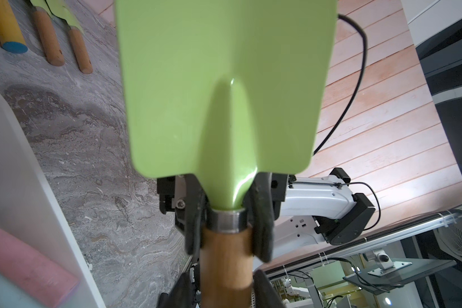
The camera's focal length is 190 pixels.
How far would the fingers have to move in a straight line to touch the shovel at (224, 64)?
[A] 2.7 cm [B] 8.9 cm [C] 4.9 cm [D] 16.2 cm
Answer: B
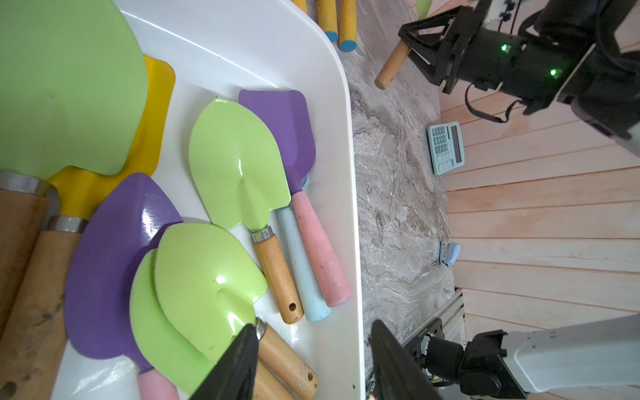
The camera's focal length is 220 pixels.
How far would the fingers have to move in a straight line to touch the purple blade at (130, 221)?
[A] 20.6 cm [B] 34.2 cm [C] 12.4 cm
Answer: C
